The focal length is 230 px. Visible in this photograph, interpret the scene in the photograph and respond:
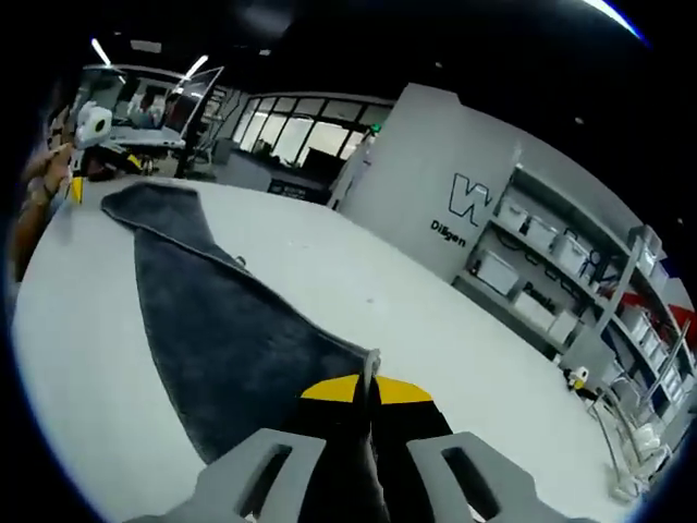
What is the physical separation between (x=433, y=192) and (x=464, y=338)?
2.35 meters

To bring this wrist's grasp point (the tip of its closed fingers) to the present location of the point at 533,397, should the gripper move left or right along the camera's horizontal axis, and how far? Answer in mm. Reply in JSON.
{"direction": "right", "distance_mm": 388}

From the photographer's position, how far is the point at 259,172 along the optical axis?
7.214 ft

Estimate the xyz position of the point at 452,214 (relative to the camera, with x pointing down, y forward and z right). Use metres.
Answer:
(-0.643, 2.430, 1.052)

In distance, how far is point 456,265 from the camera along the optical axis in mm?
2435

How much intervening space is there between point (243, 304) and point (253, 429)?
159mm

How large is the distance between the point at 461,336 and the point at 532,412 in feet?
0.85

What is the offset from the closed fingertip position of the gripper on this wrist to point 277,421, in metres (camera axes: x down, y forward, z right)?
(0.068, 0.023, -0.079)

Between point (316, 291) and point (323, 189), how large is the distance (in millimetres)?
2568

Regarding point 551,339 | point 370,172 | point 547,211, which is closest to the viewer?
point 551,339

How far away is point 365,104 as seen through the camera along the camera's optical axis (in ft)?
10.94

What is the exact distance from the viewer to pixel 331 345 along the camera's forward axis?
270 mm

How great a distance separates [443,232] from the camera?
249.8 cm

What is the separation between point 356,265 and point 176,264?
1.410 ft

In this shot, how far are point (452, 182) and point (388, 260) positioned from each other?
6.956ft

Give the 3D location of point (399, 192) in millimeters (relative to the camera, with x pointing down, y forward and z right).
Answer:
(-947, 2657, 472)

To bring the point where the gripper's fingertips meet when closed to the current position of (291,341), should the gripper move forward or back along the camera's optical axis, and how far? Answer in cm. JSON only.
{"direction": "forward", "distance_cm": 11.7}

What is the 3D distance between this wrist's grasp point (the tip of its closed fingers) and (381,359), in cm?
18.5

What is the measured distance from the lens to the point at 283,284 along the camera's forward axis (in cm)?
35.1

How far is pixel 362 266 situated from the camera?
612 mm

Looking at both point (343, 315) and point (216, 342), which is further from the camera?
point (343, 315)

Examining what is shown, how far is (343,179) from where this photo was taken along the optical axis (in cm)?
255.2

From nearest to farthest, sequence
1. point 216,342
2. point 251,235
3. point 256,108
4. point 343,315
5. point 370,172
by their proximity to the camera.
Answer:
point 216,342
point 343,315
point 251,235
point 370,172
point 256,108

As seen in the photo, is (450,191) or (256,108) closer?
(450,191)

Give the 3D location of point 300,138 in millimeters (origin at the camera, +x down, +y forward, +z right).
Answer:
(-2760, 4157, -1260)

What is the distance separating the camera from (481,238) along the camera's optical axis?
2267mm

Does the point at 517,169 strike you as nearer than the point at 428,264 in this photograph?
Yes
